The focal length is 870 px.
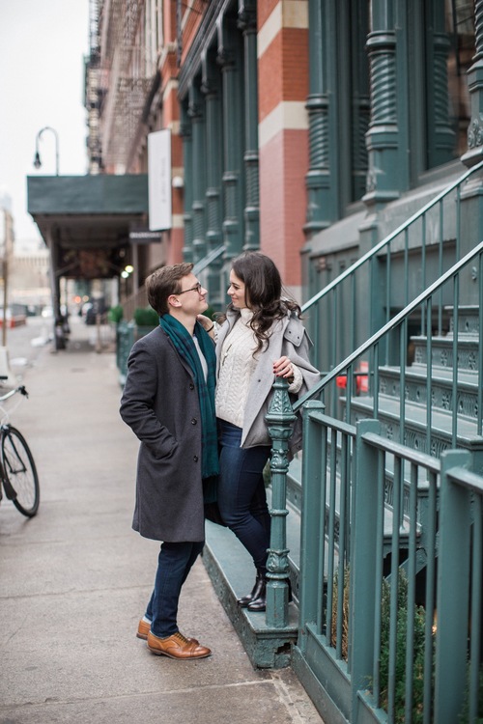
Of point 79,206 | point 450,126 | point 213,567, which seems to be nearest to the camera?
point 213,567

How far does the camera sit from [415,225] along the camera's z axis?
23.8ft

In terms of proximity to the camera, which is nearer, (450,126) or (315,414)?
(315,414)

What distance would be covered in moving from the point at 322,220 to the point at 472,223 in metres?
4.01

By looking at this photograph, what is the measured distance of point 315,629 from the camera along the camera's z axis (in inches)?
153

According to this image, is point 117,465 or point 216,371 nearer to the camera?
point 216,371

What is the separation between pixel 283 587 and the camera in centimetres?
410

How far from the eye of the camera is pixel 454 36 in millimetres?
7789

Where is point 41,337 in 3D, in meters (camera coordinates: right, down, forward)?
(-10.10, -1.24, 44.03)

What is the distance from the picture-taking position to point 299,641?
4059mm

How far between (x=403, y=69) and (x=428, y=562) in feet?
19.9

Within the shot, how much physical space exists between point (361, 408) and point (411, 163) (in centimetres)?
272

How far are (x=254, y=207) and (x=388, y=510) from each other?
822cm

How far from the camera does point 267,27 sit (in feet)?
34.7

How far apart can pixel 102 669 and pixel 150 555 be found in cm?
200

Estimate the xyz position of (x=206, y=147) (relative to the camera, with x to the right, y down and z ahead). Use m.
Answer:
(-0.71, -4.30, 17.50)

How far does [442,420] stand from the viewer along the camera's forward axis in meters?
5.07

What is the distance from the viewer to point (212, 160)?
16359 millimetres

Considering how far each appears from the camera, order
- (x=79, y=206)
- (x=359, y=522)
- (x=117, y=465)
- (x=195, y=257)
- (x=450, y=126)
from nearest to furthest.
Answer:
(x=359, y=522) < (x=450, y=126) < (x=117, y=465) < (x=195, y=257) < (x=79, y=206)

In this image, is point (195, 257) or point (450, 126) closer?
point (450, 126)

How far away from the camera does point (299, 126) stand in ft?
33.2

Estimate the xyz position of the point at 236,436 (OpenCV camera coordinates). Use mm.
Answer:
(-26, 365, 4258)

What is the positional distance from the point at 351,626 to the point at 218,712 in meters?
0.86
